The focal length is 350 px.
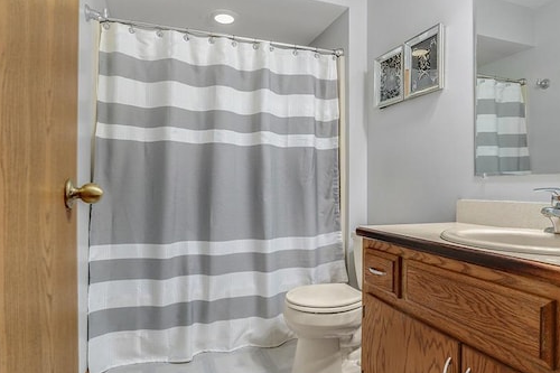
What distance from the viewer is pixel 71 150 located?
0.84 m

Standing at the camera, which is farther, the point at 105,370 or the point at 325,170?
the point at 325,170

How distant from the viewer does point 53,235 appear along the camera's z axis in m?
0.69

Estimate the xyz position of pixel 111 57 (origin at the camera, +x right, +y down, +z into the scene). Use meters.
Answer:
(-0.89, -0.68, 1.90)

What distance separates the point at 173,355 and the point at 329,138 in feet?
5.23

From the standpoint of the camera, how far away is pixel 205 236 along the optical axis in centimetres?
204

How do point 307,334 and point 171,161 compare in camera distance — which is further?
point 171,161

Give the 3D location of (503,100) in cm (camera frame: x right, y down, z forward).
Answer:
(91, -35, 138)

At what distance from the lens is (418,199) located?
184 centimetres

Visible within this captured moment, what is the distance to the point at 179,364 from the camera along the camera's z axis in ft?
6.26

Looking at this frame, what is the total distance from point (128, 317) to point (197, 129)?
1094mm

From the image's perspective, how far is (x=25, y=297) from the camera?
0.56 metres

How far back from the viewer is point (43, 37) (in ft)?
2.14

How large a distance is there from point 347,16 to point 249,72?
2.66ft

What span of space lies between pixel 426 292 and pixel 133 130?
1.65 meters

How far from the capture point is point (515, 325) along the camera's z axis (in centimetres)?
73

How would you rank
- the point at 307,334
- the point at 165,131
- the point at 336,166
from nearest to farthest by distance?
the point at 307,334 < the point at 165,131 < the point at 336,166

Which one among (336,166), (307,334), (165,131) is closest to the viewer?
(307,334)

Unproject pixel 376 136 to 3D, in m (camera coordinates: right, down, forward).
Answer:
(0.63, -0.32, 2.23)

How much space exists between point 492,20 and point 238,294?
6.14 ft

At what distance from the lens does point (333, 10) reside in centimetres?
237

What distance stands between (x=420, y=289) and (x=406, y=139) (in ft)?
3.71

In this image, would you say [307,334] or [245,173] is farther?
[245,173]
